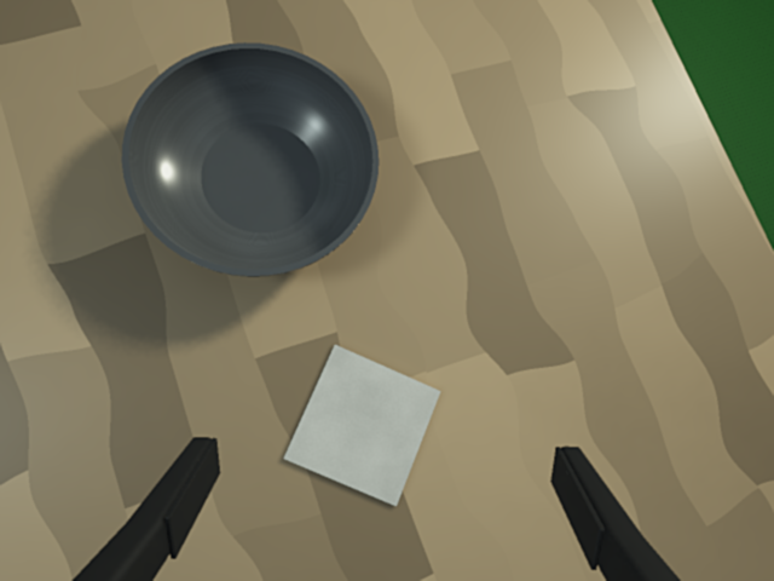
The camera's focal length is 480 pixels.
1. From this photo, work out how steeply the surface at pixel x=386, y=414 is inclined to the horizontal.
0°
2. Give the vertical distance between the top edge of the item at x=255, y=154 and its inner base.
3.2 cm
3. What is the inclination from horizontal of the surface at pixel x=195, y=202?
27°
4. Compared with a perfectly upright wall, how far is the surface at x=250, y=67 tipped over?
33°
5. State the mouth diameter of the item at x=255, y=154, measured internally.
13.5 cm
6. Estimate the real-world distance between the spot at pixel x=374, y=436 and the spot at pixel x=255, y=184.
17.3 cm
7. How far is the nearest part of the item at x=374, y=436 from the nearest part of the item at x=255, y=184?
5.3 cm
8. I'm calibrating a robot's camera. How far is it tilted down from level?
77°
